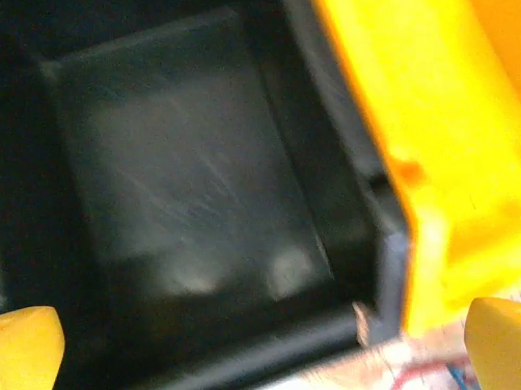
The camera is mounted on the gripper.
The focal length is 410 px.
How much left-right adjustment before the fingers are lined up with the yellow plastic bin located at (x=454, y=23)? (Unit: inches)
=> Right: 4.0 in.
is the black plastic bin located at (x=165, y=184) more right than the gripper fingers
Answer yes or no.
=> No.
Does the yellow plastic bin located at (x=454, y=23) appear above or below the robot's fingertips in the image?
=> Above.
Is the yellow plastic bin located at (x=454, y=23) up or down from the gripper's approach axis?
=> Up.
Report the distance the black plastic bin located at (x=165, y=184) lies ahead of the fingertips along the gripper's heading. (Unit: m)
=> 0.100 m.
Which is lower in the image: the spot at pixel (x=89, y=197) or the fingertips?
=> The fingertips.
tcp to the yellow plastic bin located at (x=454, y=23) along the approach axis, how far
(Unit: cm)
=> 15.4 cm.
